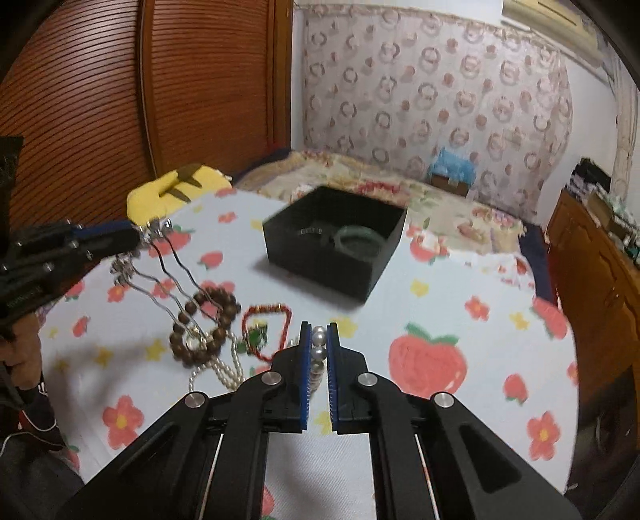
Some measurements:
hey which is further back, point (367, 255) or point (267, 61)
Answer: point (267, 61)
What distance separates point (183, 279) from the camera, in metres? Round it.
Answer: 0.27m
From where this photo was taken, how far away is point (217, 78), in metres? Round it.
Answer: 0.76m
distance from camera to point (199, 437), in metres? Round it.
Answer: 0.05m
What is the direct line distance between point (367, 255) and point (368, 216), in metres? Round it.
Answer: 0.06m
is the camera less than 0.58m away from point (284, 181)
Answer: no
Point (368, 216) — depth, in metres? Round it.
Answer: 0.32m
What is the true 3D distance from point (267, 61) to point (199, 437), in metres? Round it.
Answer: 1.44m
